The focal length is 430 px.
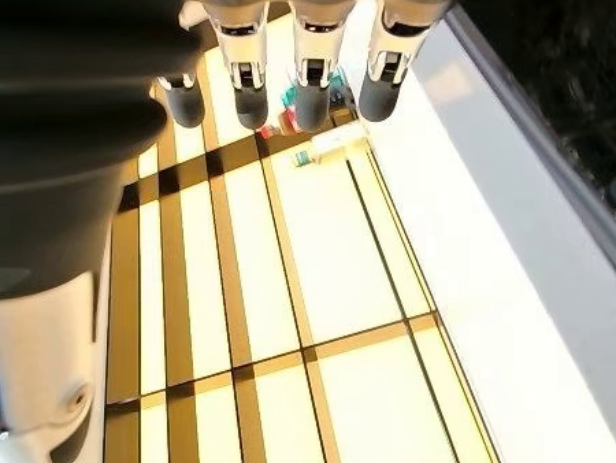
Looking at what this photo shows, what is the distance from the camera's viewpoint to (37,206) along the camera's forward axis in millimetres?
61

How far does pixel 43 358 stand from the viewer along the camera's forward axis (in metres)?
0.076

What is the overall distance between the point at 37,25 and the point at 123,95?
0.015 m

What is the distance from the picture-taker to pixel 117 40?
0.058 meters

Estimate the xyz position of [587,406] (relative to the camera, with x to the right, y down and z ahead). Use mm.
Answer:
(124, 79, 211)

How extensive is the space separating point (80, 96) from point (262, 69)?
107mm

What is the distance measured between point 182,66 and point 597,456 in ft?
0.802

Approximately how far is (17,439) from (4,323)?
0.098ft

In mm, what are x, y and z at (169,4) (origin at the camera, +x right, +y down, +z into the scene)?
(-20, -33, 61)

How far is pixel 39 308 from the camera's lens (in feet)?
0.232

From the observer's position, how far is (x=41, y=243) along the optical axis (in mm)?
64

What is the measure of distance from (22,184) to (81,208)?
0.011 m

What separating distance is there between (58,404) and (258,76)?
125mm

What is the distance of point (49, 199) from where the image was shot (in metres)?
0.062

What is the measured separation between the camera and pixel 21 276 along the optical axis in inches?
2.59

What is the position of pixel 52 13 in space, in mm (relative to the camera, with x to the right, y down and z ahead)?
(-33, -28, 52)

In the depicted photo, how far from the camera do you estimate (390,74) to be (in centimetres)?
14.8

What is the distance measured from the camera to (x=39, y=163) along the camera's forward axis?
56 millimetres
